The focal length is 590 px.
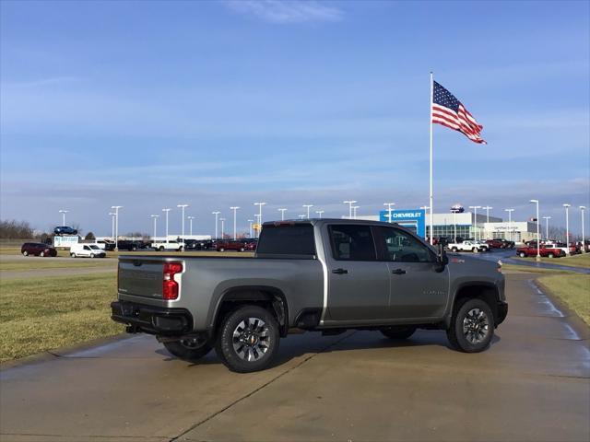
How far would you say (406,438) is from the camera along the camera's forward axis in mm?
4949

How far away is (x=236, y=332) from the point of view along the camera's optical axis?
7.11 meters

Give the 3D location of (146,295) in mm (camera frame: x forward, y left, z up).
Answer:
(7168, 1797, -896)

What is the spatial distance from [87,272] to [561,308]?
22.7 meters

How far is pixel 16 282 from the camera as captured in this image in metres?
20.7

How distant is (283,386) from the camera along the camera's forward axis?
21.7 ft

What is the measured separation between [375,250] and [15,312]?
8176mm

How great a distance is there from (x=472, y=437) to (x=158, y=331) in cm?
360

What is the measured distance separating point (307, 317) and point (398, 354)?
1825 mm

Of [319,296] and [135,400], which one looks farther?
[319,296]

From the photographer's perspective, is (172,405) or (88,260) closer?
(172,405)

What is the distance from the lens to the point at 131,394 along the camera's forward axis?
6.30 metres

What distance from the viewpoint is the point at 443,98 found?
27.5 m

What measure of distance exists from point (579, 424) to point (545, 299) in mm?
12310

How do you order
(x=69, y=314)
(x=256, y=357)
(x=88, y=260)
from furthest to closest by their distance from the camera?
(x=88, y=260) > (x=69, y=314) > (x=256, y=357)

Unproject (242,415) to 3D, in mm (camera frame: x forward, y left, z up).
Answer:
(5535, 485, -1817)

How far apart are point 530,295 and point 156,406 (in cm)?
1504

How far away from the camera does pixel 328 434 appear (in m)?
5.05

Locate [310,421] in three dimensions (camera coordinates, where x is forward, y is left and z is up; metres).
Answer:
(5.39, -0.14, -1.82)

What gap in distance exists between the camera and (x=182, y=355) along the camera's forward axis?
8.06m

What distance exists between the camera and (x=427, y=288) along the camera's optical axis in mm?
8398

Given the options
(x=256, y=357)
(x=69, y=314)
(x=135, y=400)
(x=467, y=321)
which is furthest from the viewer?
(x=69, y=314)
